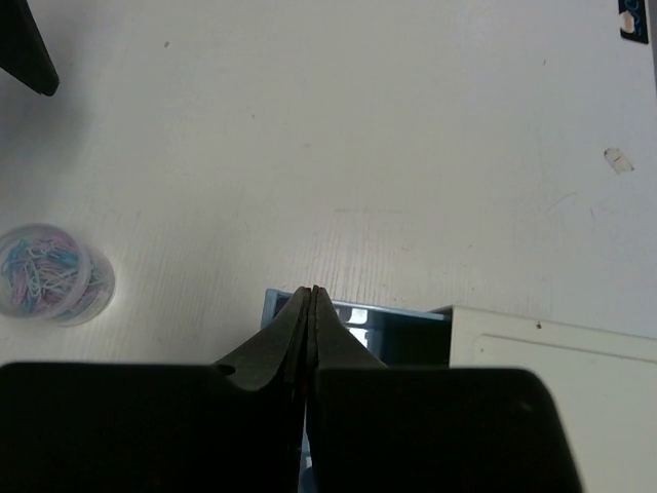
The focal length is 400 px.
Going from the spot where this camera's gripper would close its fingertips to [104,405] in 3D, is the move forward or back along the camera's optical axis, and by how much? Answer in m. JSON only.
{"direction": "back", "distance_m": 0.118}

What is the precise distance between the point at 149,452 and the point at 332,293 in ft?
0.941

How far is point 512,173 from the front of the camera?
1.216 ft

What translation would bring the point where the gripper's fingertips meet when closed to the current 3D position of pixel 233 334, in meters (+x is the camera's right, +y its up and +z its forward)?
(-0.064, -0.044, 0.147)

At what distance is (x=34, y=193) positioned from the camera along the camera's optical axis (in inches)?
11.83

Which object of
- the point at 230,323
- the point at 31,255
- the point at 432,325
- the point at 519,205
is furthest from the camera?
the point at 519,205

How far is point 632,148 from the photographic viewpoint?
401 millimetres

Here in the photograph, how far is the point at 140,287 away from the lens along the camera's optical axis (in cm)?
29.5

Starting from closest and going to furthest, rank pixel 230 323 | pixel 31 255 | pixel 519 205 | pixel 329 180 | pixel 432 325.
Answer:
pixel 432 325, pixel 31 255, pixel 230 323, pixel 329 180, pixel 519 205

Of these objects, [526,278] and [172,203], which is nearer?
[172,203]

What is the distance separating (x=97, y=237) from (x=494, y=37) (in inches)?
16.46

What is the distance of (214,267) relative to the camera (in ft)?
1.006

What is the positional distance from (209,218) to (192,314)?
7.6 cm

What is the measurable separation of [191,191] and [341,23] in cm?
22.1

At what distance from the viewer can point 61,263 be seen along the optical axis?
0.248 metres

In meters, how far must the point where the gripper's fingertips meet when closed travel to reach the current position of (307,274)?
0.167

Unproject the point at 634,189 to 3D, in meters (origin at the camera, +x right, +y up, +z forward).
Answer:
(0.299, 0.062, 0.388)

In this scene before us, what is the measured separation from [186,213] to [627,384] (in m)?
0.292

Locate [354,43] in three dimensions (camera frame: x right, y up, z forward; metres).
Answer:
(0.025, 0.199, 0.381)

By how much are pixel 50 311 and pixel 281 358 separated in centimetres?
22.1

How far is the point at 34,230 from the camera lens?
248 mm

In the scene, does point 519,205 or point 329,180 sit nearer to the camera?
point 329,180

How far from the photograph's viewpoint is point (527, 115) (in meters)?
0.390

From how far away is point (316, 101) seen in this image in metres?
0.358

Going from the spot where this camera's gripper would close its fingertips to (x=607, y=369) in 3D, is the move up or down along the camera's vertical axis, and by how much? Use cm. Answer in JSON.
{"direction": "down", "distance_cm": 3.1}

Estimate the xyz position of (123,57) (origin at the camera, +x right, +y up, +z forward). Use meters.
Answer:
(-0.176, 0.168, 0.341)

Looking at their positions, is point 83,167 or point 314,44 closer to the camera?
point 83,167
